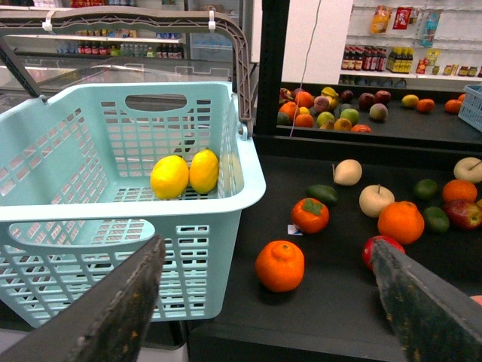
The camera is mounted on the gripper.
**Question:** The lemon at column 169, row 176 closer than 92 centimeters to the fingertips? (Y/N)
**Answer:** Y

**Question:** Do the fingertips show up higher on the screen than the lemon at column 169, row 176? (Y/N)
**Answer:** N.

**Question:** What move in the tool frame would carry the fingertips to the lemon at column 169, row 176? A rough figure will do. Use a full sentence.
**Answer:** The hand-frame displacement from the fingertips to the lemon at column 169, row 176 is 13 centimeters to the left, 17 centimeters down and 37 centimeters forward.

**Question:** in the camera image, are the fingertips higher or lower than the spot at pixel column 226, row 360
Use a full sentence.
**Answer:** The fingertips are higher in the camera image.

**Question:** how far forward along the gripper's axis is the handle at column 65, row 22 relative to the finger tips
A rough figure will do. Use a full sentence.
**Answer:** The forward distance from the fingertips along the gripper's axis to the handle at column 65, row 22 is 26 centimeters.

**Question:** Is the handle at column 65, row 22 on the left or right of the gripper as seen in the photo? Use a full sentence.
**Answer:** To reach the handle at column 65, row 22, the hand has to go left.

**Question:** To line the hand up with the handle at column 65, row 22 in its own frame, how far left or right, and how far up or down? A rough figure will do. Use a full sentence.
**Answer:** In the tool frame, pointing the fingers straight at the handle at column 65, row 22 calls for a shift of 18 centimeters to the left and 6 centimeters up.

